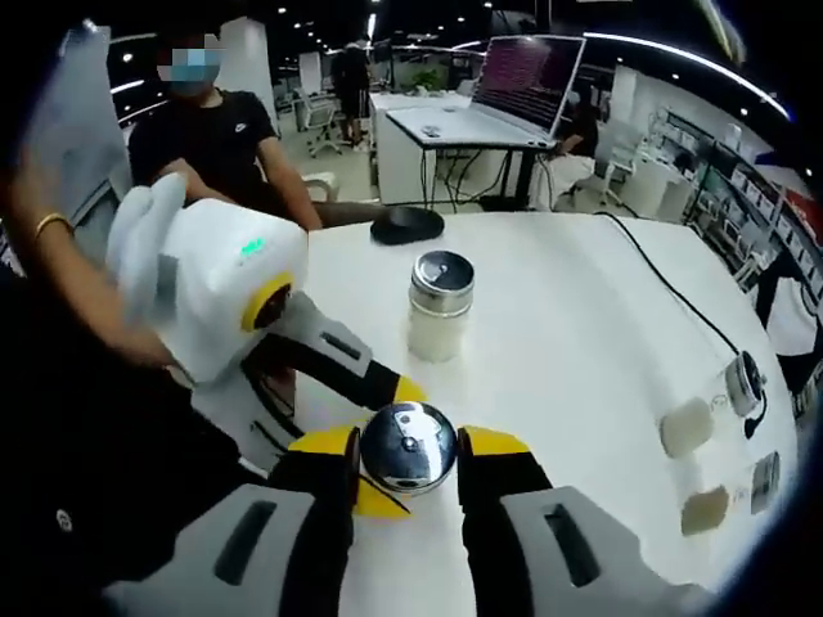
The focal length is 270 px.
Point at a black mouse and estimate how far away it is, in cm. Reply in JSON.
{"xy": [404, 224], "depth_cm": 35.3}
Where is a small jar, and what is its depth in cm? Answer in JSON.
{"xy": [441, 288], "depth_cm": 17.3}
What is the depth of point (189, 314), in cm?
6.6
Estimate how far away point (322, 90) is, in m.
3.459
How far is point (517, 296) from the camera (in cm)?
29.1
